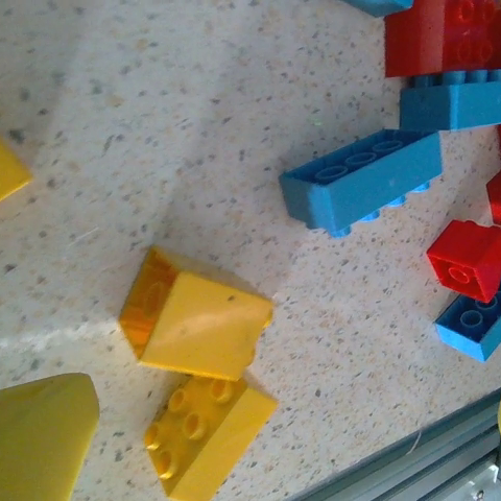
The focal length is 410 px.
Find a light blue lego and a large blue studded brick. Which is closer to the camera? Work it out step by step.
Light blue lego: pixel (473, 326), depth: about 24.8 cm
Large blue studded brick: pixel (454, 99), depth: about 17.1 cm
Comparison: 17.1 < 24.8
Answer: large blue studded brick
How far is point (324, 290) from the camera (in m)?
0.200
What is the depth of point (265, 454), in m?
0.207
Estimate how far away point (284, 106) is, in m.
0.162
